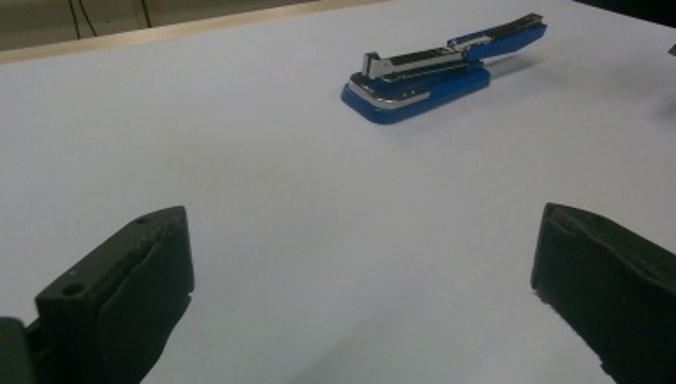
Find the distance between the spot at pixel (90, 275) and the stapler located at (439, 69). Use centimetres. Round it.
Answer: 30cm
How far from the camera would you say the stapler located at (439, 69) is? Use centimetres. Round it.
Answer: 31cm
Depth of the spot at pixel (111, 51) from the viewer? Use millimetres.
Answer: 346mm
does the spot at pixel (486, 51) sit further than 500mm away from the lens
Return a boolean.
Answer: false
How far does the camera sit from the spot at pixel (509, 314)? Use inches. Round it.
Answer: 7in
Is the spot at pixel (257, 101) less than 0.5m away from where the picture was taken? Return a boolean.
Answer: true
